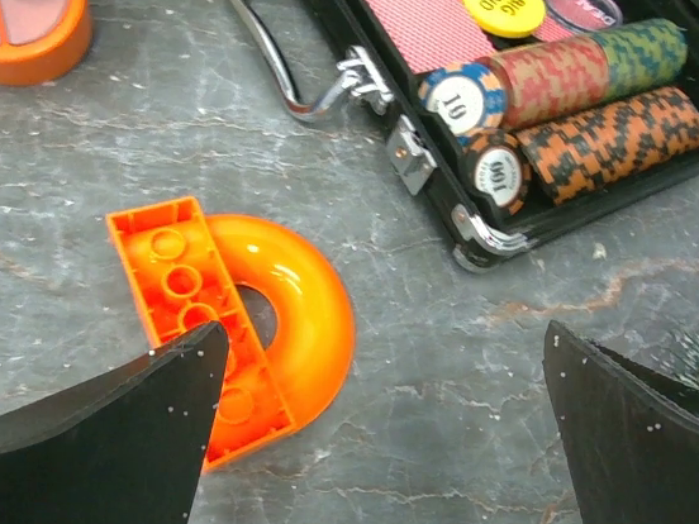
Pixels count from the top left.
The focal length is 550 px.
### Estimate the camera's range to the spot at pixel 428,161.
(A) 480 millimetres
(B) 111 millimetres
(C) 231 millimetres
C

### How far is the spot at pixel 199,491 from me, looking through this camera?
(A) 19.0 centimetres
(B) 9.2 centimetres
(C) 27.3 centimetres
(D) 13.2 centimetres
A

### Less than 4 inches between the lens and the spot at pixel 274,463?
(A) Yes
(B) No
B

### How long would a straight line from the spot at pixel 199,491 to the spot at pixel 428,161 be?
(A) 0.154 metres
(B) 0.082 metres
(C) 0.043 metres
A

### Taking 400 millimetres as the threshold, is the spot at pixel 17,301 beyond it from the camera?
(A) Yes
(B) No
B

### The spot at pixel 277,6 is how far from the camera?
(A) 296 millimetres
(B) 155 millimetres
A

